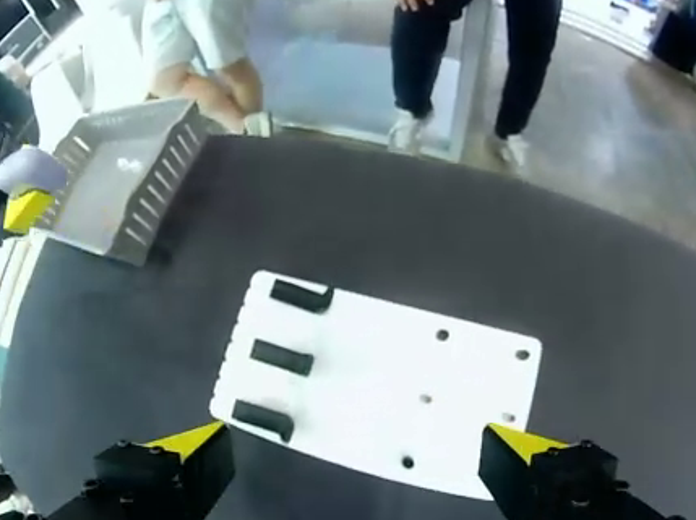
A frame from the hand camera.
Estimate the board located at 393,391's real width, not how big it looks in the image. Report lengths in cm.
Roughly 15.9 cm.
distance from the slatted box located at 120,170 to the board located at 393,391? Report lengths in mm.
Roughly 536 mm.
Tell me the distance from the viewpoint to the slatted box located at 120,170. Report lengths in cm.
Roughly 41.6 cm.
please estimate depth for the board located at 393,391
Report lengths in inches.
Roughly 11.9 in.
